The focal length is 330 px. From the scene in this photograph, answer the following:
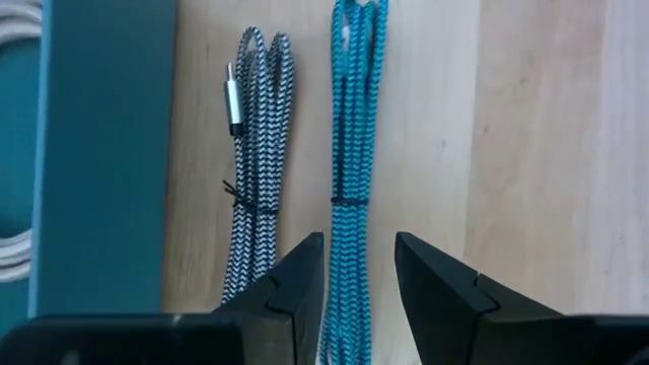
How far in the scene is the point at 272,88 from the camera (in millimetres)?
137

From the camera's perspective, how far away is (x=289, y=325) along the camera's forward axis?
0.189 feet

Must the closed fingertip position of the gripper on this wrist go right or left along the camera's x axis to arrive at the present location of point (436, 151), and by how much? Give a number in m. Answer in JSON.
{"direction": "right", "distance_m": 0.036}

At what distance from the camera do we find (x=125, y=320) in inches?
1.42

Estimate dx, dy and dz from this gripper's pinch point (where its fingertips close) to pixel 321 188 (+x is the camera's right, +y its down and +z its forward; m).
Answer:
(-0.012, -0.018, 0.037)

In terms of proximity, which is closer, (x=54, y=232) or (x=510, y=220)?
(x=54, y=232)

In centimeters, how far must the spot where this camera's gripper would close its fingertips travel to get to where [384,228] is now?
3.6

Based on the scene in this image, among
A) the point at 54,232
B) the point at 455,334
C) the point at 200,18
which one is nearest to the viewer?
the point at 455,334

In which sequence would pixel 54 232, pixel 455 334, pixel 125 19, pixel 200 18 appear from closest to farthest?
pixel 455 334
pixel 54 232
pixel 125 19
pixel 200 18

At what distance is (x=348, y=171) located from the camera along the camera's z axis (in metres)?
0.132

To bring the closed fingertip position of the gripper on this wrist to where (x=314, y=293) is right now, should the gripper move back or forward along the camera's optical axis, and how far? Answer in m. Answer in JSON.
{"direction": "back", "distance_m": 0.026}

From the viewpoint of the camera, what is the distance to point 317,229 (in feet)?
0.480

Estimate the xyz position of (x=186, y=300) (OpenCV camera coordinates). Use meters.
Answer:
(-0.068, 0.055, 0.157)

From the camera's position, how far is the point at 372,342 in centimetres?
14.3

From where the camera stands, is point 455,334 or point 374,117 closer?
point 455,334

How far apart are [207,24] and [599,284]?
7.99 inches

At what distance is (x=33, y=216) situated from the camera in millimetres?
88

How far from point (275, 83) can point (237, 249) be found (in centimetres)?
7.2

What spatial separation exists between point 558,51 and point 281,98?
0.114m

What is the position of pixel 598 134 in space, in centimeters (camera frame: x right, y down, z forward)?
(10.8, -2.0, 12.9)

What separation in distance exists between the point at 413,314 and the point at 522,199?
0.077 metres

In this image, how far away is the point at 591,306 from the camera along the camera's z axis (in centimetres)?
13.0

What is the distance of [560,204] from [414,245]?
79mm

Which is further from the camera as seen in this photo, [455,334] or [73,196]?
[73,196]

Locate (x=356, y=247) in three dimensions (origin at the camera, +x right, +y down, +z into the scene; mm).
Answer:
(12, 25, 131)

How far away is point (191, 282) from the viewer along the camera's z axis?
0.513 feet
